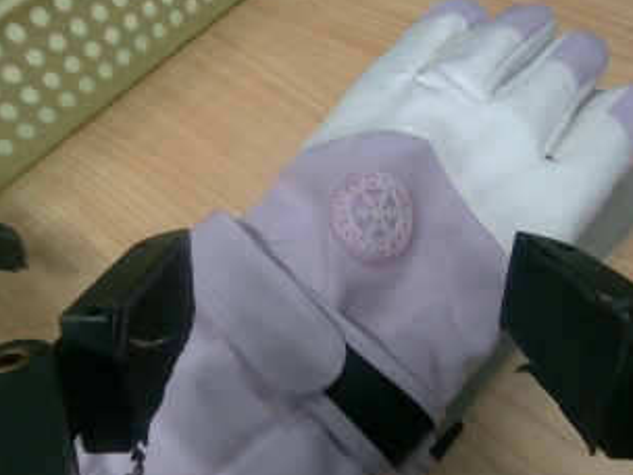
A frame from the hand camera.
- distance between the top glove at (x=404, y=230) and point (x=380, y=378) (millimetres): 41
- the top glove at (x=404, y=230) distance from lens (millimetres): 126
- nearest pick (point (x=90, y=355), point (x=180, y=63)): point (x=90, y=355)
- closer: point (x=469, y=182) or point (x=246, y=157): point (x=469, y=182)
